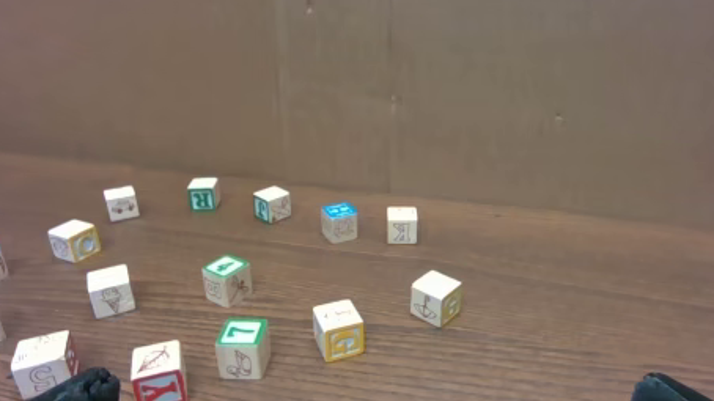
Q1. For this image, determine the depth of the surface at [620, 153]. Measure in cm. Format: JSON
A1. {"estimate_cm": 54.0}

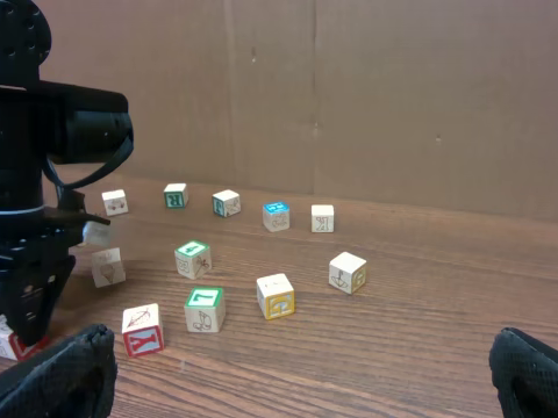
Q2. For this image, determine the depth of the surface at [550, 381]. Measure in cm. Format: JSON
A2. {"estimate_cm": 6.8}

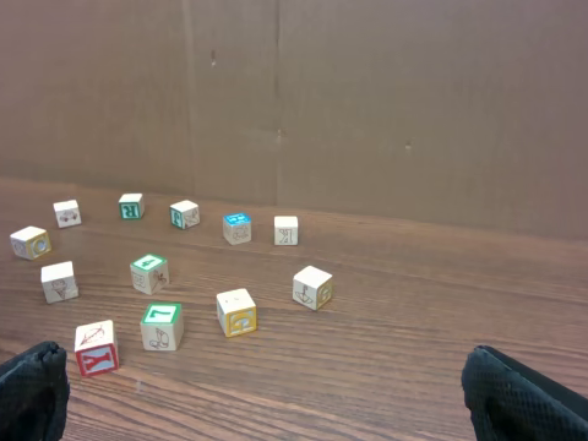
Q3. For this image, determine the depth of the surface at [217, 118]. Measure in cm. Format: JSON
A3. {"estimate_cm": 61.7}

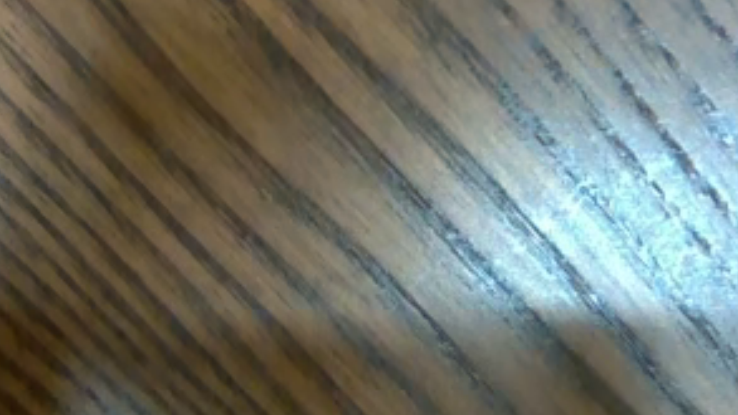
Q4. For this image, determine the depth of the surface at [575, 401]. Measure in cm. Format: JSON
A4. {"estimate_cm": 9.7}

